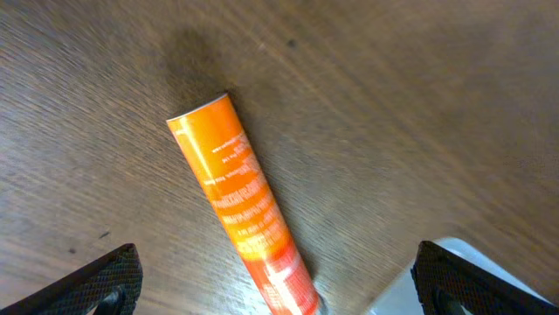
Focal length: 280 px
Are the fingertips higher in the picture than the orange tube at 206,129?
no

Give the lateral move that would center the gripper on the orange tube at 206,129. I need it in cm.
2.9 centimeters to the left

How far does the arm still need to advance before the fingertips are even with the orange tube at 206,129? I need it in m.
0.037 meters

